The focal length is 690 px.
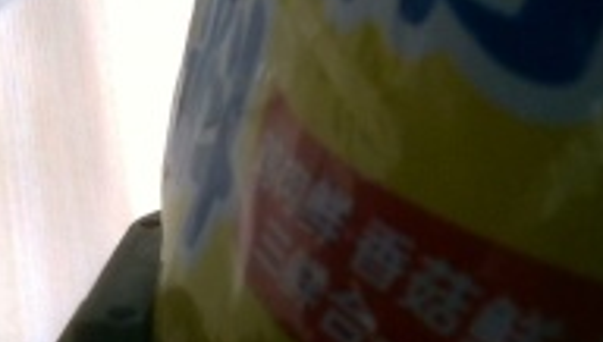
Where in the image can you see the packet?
(566, 211)

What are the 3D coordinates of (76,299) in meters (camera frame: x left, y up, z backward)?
(0.072, -0.041, -0.215)

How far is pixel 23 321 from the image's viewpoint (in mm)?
194

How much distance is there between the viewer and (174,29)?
1.016 feet

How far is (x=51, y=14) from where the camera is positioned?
241mm

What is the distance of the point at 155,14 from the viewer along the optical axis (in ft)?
0.98

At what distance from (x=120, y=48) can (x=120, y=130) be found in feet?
0.12

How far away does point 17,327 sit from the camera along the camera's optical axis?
0.19 meters

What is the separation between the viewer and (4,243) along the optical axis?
19.5cm

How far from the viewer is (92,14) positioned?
0.26 metres

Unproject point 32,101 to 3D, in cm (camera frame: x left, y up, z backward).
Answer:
(8.7, 2.2, -22.1)

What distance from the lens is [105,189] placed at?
0.24m
